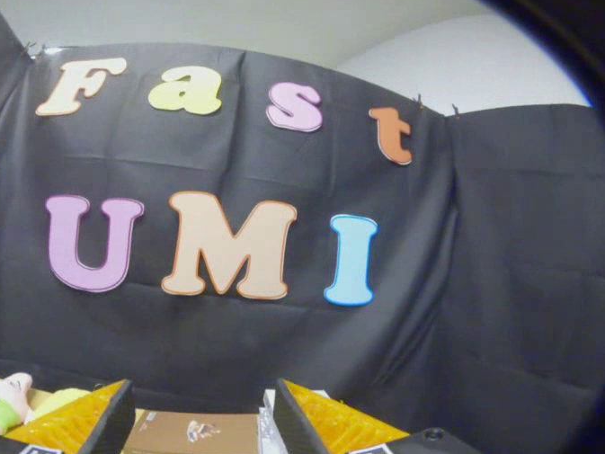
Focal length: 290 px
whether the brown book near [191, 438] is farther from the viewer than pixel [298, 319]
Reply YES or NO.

NO

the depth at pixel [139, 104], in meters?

0.802m from the camera.

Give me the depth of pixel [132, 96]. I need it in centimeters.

The depth is 79.8cm.

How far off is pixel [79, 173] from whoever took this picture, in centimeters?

About 70.6cm.

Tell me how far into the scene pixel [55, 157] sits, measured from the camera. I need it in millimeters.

That's 683mm.

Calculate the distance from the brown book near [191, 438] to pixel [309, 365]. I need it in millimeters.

Estimated: 510mm.

